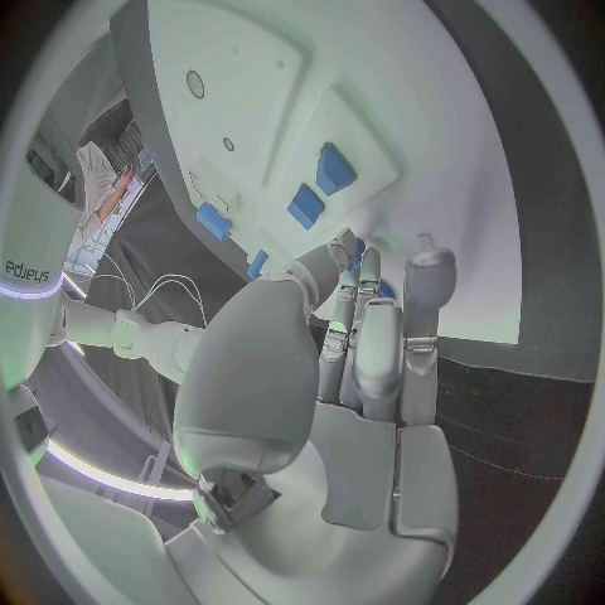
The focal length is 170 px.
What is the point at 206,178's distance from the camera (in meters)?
0.172

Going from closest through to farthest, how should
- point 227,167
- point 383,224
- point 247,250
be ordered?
point 383,224 → point 227,167 → point 247,250

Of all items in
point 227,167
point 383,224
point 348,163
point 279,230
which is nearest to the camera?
point 348,163

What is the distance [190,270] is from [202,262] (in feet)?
0.316

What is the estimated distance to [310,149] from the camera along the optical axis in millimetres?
92

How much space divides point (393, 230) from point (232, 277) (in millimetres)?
1162

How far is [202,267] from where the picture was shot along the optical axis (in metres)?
1.081

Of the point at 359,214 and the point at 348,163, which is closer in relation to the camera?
the point at 348,163

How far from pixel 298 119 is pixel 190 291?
4.184ft

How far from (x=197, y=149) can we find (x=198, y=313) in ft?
3.819

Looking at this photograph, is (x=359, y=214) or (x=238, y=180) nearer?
(x=359, y=214)

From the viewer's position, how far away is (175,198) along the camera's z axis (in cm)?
41.6

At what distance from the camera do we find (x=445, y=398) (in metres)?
0.481

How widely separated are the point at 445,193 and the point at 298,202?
0.316ft

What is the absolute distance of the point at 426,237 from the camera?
0.098 m

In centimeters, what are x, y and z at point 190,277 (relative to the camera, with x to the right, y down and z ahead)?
(-80.6, -14.5, 104.3)

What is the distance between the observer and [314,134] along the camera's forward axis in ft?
0.270

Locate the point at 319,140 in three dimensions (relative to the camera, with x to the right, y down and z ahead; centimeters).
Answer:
(0.8, -7.8, 8.4)

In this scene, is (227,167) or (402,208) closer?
(402,208)

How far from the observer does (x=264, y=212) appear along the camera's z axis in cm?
19.4

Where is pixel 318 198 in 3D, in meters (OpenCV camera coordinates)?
(0.010, -0.064, 0.121)

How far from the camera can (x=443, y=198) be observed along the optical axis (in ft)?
0.234

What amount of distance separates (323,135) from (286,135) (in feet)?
0.105
